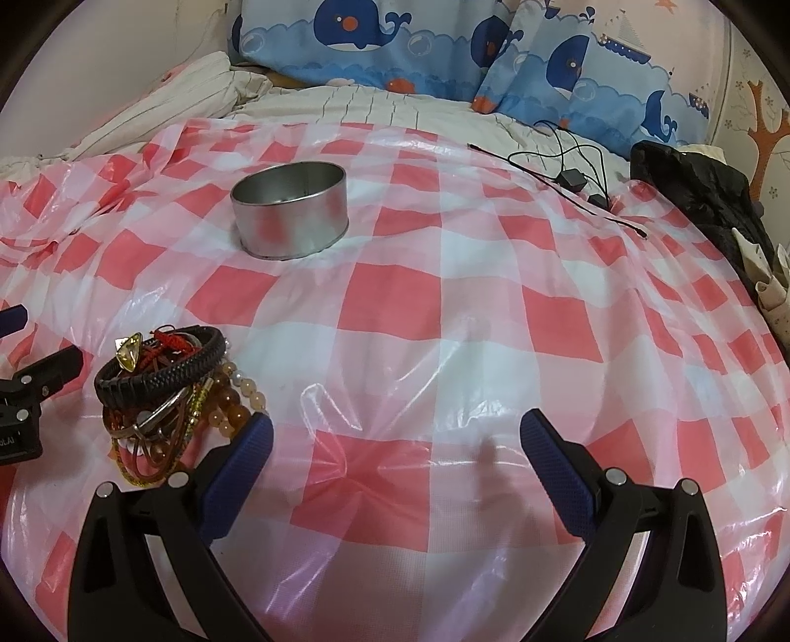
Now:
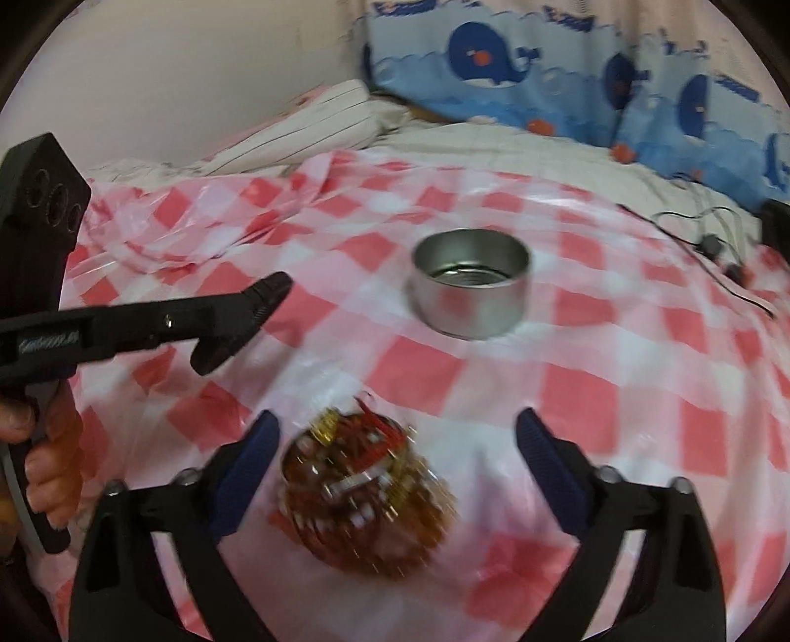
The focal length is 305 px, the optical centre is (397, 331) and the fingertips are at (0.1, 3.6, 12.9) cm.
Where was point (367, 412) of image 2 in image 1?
[165, 332]
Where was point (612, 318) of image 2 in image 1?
[438, 224]
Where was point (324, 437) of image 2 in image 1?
[129, 364]
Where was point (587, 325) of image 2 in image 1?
[409, 232]
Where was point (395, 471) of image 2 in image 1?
[193, 376]
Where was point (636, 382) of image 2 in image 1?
[463, 274]
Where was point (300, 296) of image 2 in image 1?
[136, 246]
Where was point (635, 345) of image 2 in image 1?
[464, 244]
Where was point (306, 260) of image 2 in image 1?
[145, 216]
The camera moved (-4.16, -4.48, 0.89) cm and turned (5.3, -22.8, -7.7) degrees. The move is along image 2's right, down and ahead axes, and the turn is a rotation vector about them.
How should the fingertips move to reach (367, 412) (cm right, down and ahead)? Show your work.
Match in image 1: (165, 332)
Lens distortion: too large to triangulate
Estimated depth ≈ 16.8 cm
Right of the camera = (x − centre x) × depth / focal length = (367 − 397) × 16.8 / 305 = -1.7 cm
Down from the camera = (y − centre y) × depth / focal length = (412 − 331) × 16.8 / 305 = 4.5 cm
From the fingertips = (right, down, depth) − fingertips = (-1.7, 4.5, 16.8) − (0.1, 3.6, 12.9) = (-1.8, 0.9, 3.9) cm
Between the fingers? no
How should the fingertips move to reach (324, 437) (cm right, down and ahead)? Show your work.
Match in image 1: (129, 364)
Lens distortion: too large to triangulate
Estimated depth ≈ 15.0 cm
Right of the camera ≈ -3.8 cm
Down from the camera ≈ 5.6 cm
From the fingertips = (right, down, depth) − fingertips = (-3.8, 5.6, 15.0) − (0.1, 3.6, 12.9) = (-3.9, 2.0, 2.1) cm
Between the fingers? no
